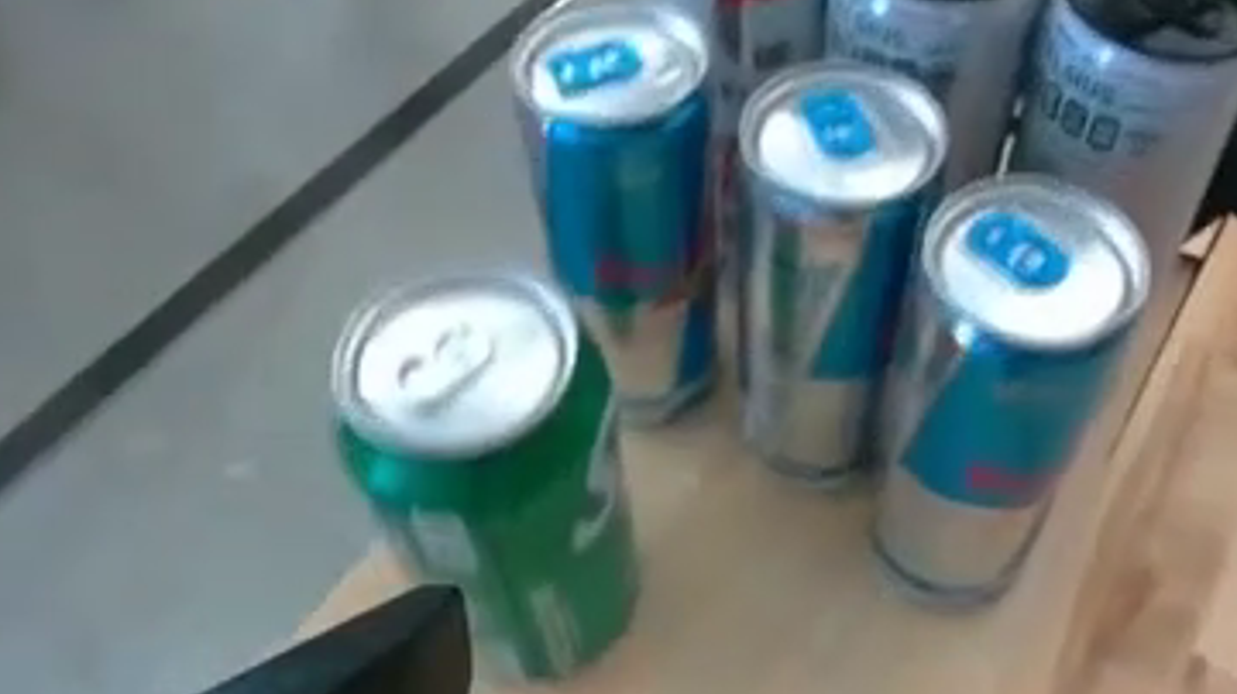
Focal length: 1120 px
Operator: If this photo were flipped top-to-bottom, would the blue can at (847, 128) appear to the left or right of the green can at (472, 383)?
Robot: right
Operator: If the arm carries something sideways from the green can at (472, 383) to the blue can at (847, 128), which direction does it move across the picture, left or right?
Robot: right
